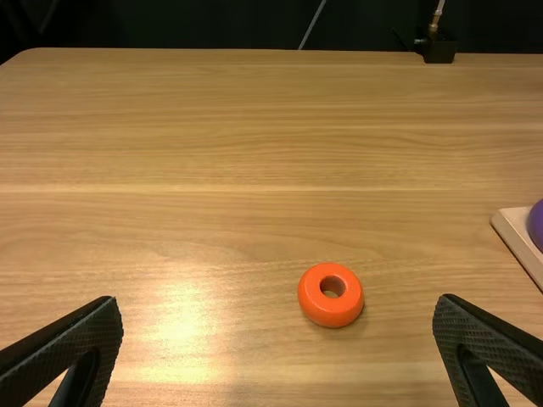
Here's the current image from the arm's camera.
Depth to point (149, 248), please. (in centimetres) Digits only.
25.9

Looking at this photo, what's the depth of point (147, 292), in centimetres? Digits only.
23.1

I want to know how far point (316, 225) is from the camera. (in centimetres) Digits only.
27.9

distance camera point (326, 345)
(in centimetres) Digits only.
20.6

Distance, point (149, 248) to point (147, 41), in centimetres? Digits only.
47.2

